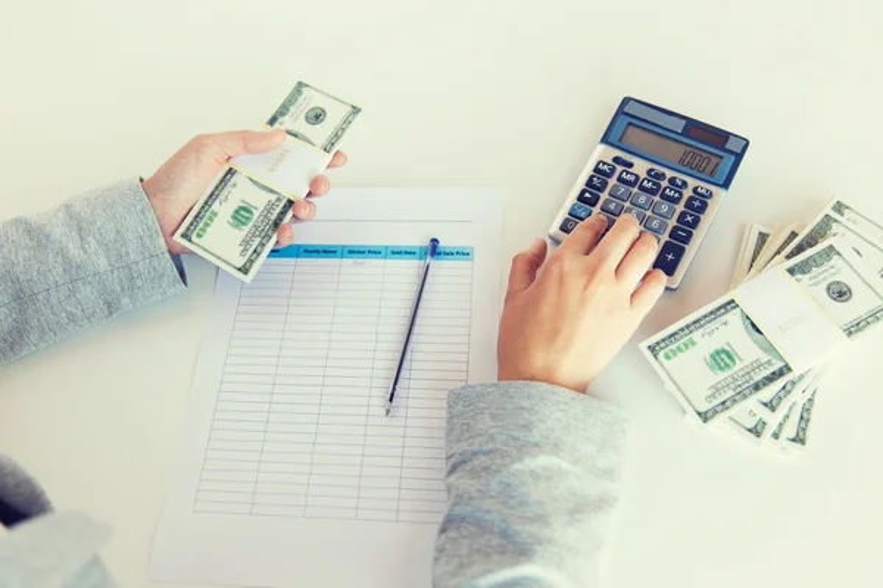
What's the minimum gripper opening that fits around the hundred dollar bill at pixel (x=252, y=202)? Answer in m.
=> Roughly 0.058 m.
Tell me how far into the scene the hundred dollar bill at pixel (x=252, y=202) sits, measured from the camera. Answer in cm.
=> Roughly 81.3 cm.
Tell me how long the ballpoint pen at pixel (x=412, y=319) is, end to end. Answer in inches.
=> Roughly 5.3 in.
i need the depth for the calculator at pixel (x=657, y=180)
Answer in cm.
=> Roughly 82.7 cm.
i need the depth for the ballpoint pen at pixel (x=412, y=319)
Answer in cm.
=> Roughly 79.6 cm.
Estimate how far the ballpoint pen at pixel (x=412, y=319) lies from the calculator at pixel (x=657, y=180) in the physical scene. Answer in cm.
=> Roughly 21.3 cm.
